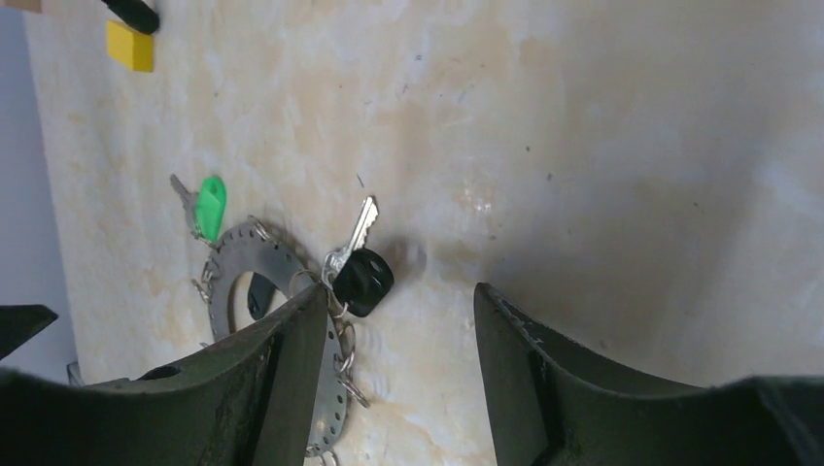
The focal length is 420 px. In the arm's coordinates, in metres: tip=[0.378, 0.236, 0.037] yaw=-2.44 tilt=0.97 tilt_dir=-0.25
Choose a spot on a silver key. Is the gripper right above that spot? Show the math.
Silver key: pixel (367, 206)
Where the gripper would land: (435, 283)
Error right in the image ~ -0.035 m
Error up in the image ~ 0.030 m
Image right, in the arm's axes = (cos(yaw), sin(yaw)) = (cos(-2.44), sin(-2.44)) = (-0.764, -0.645)
Image up, in the arm's axes = (-sin(yaw), cos(yaw)) = (0.645, -0.764)
Move = error right * image right + error up * image up = -0.035 * (-0.764, -0.645) + 0.030 * (0.645, -0.764) = (0.046, 0.000) m
Goal = tip + move = (0.378, 0.236) + (0.046, 0.000) = (0.424, 0.236) m
Distance to move = sqrt(0.046**2 + 0.000**2) = 0.046 m
Lined up (within 0.02 m)? 0.046 >= 0.02, so no
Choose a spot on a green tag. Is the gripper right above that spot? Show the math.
Green tag: pixel (210, 206)
Where the gripper would land: (435, 283)
Error right in the image ~ -0.177 m
Error up in the image ~ 0.023 m
Image right, in the arm's axes = (cos(yaw), sin(yaw)) = (cos(-2.44), sin(-2.44)) = (-0.764, -0.645)
Image up, in the arm's axes = (-sin(yaw), cos(yaw)) = (0.645, -0.764)
Move = error right * image right + error up * image up = -0.177 * (-0.764, -0.645) + 0.023 * (0.645, -0.764) = (0.150, 0.097) m
Goal = tip + move = (0.378, 0.236) + (0.150, 0.097) = (0.528, 0.333) m
Distance to move = sqrt(0.150**2 + 0.097**2) = 0.179 m
Lined up (within 0.02 m)? 0.179 >= 0.02, so no
